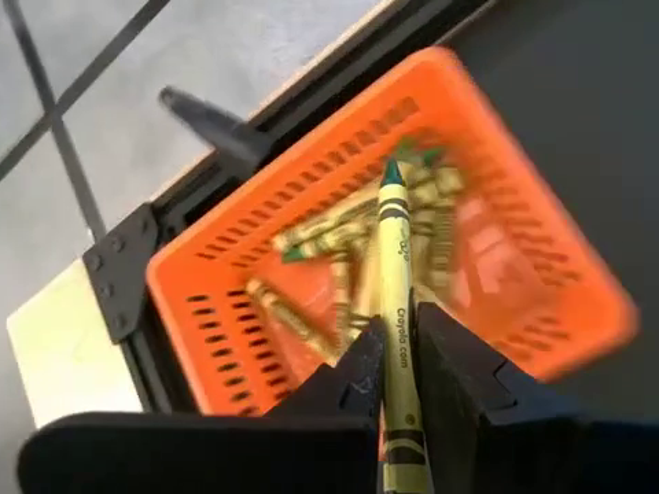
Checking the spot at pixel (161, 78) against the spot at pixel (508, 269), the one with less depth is the spot at pixel (508, 269).
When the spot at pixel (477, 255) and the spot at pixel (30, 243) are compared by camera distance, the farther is the spot at pixel (30, 243).
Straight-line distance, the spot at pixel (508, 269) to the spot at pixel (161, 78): 1344 millimetres.
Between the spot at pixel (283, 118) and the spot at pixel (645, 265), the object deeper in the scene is the spot at pixel (283, 118).
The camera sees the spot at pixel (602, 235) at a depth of 176 millimetres.
